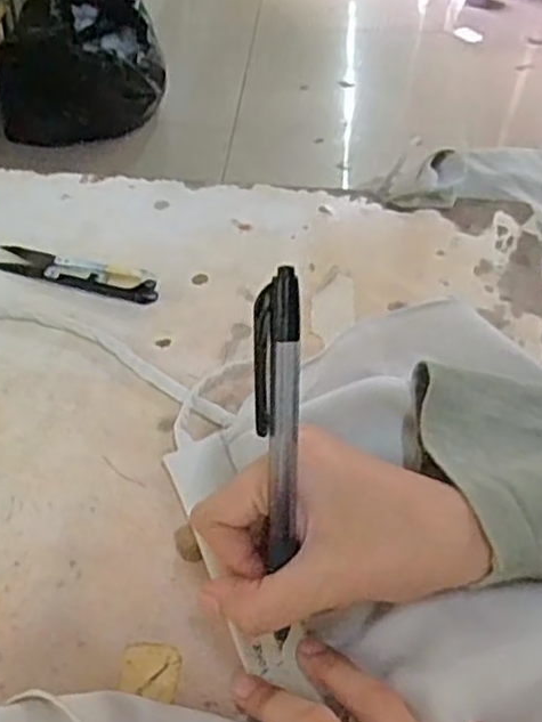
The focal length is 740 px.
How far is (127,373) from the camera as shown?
0.381 m

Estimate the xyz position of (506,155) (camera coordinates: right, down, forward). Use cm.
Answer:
(19.9, -17.2, 72.1)

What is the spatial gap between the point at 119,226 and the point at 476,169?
37.8 centimetres

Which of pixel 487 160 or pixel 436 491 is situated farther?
pixel 487 160

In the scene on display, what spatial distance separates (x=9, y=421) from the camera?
0.355 meters

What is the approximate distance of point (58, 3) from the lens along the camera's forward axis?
1.947 metres

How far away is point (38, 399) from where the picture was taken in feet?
1.200

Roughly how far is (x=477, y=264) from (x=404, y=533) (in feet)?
0.778

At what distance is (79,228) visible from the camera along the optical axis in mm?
463

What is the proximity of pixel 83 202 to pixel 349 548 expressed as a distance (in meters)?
0.315

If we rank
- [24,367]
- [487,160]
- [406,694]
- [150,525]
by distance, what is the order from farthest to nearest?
1. [487,160]
2. [24,367]
3. [150,525]
4. [406,694]

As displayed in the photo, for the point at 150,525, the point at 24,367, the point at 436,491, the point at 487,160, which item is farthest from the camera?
the point at 487,160

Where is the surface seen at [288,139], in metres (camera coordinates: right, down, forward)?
(0.034, -0.584, 2.173)

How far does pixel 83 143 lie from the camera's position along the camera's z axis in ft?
6.627

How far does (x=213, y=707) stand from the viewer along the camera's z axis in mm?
263

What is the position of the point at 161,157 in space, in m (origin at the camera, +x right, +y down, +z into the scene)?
(-0.304, -0.538, 2.115)

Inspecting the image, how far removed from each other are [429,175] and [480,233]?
0.878ft

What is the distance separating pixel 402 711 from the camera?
9.60 inches

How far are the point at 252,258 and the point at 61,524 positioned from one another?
202mm

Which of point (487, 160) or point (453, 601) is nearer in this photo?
point (453, 601)

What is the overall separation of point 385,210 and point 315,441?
0.845ft

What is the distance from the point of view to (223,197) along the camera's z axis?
19.32 inches

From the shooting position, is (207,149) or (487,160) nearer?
(487,160)
